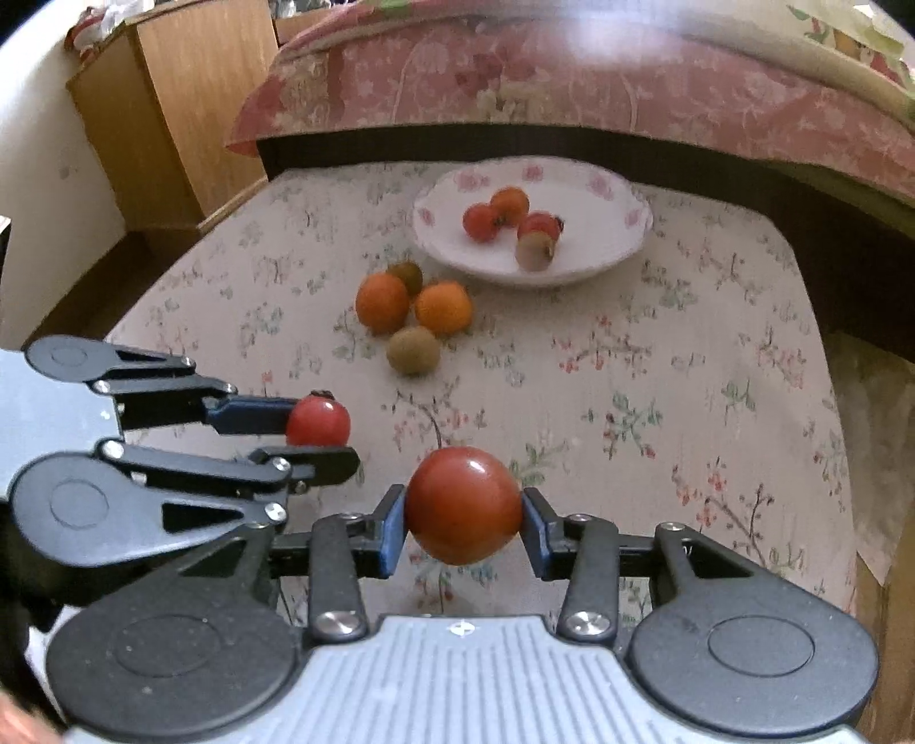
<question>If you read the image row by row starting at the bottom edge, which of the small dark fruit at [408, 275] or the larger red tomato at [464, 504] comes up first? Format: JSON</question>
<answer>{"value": "the larger red tomato"}</answer>
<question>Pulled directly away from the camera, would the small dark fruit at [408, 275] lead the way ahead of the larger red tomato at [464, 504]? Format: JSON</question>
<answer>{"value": "yes"}</answer>
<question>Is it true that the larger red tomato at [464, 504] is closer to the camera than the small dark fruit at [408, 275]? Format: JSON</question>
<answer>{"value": "yes"}</answer>
